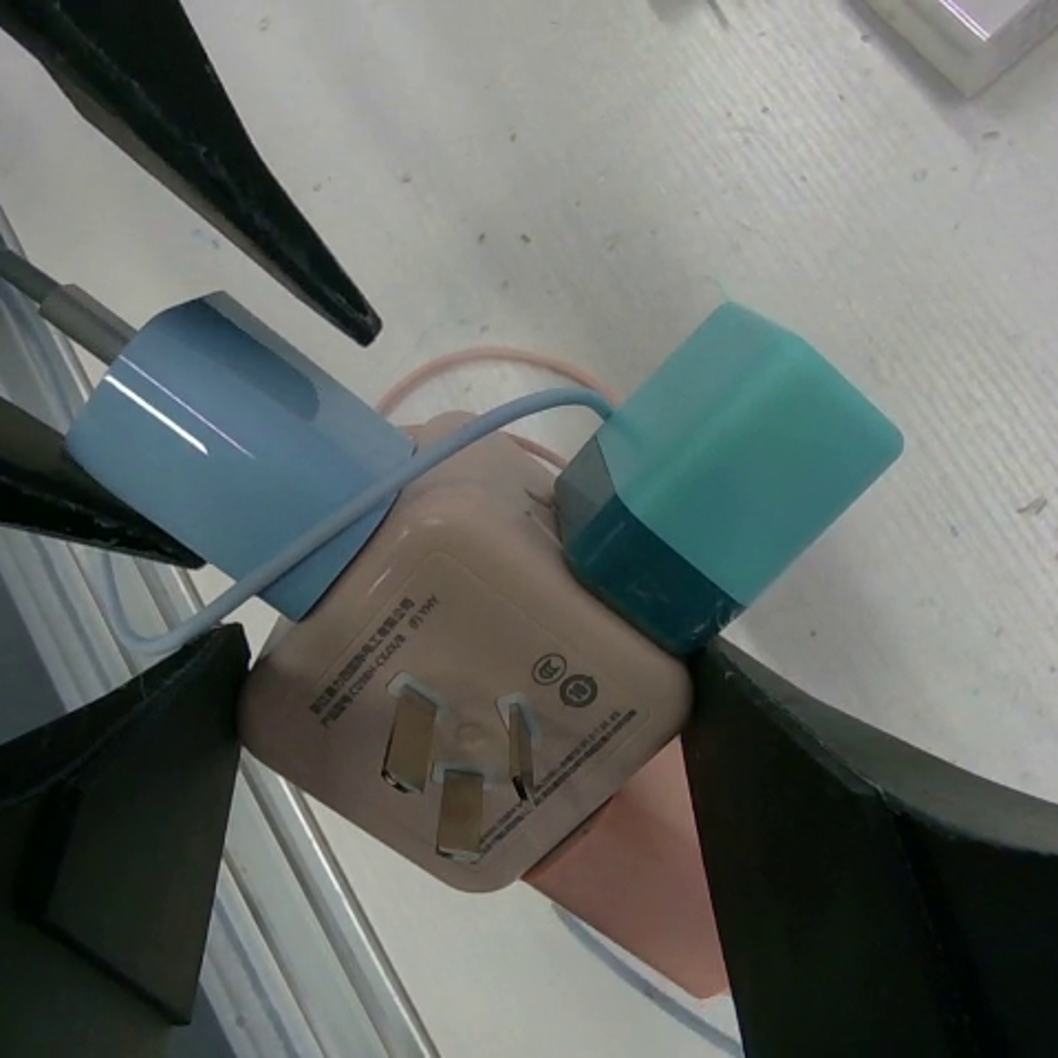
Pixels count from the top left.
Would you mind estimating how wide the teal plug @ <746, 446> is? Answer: 4.4 cm
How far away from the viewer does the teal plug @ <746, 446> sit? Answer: 11.7 cm
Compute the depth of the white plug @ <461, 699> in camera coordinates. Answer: 13.1 cm
